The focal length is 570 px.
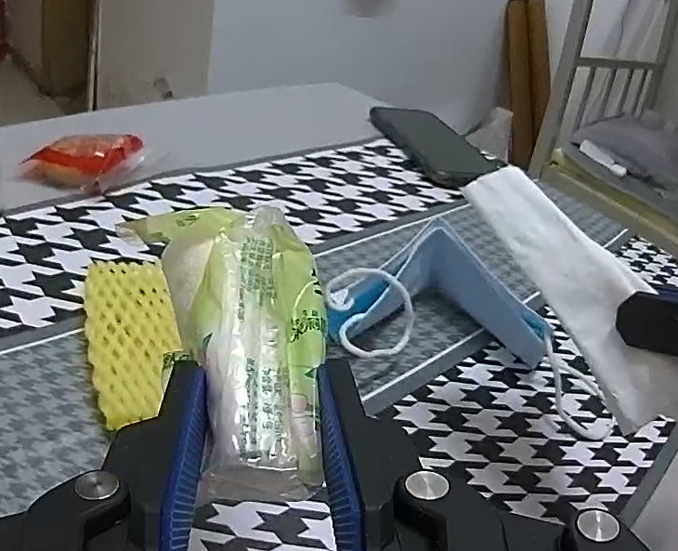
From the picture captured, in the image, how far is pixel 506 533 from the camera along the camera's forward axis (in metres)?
0.077

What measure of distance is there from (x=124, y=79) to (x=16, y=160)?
5.184ft

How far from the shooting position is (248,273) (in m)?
0.134

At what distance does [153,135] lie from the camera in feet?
1.522

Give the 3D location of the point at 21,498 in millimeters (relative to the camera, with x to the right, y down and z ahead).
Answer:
(-114, 86, 178)

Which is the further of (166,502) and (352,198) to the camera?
(352,198)

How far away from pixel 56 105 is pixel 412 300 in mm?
2649

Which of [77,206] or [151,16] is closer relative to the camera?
[77,206]

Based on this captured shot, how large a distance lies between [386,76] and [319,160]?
57.53 inches

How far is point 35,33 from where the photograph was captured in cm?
246.8

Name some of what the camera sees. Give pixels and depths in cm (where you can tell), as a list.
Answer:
- blue face mask (450, 287): 32.8 cm
- clear-and-green plastic tissue pack (260, 325)

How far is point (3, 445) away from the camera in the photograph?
0.194m

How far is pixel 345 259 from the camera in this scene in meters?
0.358

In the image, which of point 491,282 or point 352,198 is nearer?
point 491,282

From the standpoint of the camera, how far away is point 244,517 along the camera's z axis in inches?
7.83

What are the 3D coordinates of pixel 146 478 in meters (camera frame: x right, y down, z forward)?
(-0.029, 0.032, 0.082)

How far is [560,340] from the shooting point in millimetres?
328

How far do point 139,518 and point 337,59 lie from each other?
170.1cm
